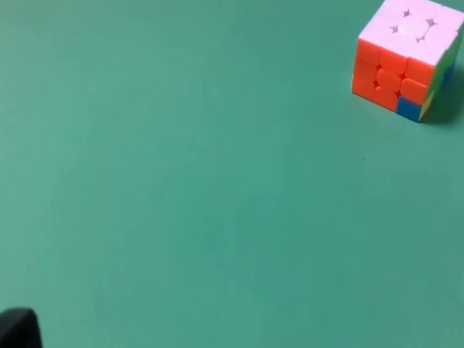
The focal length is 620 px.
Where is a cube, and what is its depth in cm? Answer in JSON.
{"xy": [408, 45], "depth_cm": 41.0}
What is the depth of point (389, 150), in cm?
43.0
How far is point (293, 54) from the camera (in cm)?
47.9
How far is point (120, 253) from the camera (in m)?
0.387
